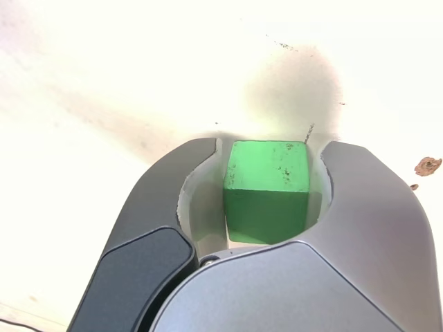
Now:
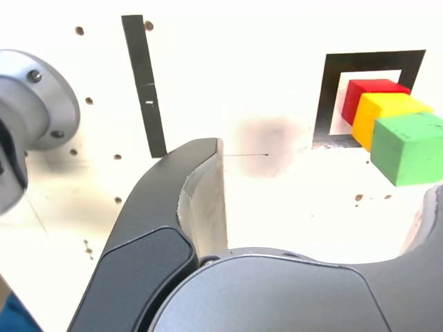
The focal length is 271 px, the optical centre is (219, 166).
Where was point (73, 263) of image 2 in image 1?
out of view
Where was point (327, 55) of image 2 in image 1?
out of view
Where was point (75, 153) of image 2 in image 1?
out of view
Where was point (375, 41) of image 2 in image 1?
out of view
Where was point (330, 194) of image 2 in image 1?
[360, 131]
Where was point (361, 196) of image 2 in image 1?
[437, 161]
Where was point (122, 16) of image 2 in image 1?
out of view
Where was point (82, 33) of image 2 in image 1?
out of view
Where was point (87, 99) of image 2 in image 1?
out of view
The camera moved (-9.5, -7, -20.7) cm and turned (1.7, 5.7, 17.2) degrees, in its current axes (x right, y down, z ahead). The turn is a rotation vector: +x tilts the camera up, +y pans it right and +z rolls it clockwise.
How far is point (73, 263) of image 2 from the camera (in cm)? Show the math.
Match in image 1: out of view, so can't triangulate
Depth: about 42.2 cm
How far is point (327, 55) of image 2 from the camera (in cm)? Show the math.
Match in image 1: out of view, so can't triangulate
Depth: about 26.3 cm
